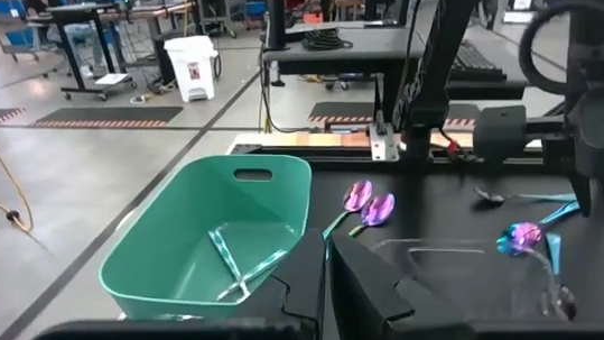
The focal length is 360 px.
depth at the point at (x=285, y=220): 55.4 centimetres
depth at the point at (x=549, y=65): 395.0 centimetres
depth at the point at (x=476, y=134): 31.3 centimetres
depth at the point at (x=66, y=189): 241.6 centimetres
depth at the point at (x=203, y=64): 369.1 centimetres
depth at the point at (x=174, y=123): 332.1 centimetres
